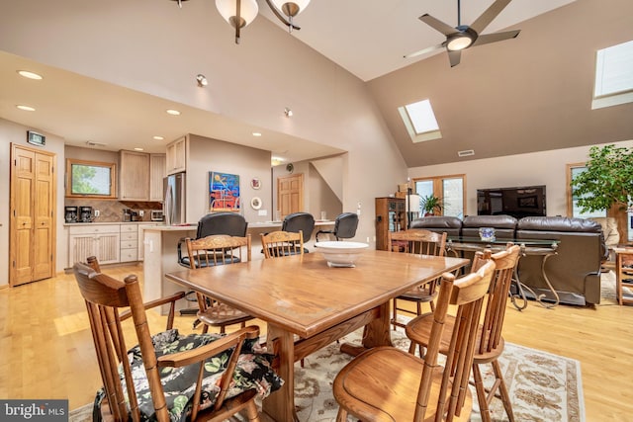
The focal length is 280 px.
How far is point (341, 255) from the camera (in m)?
1.639
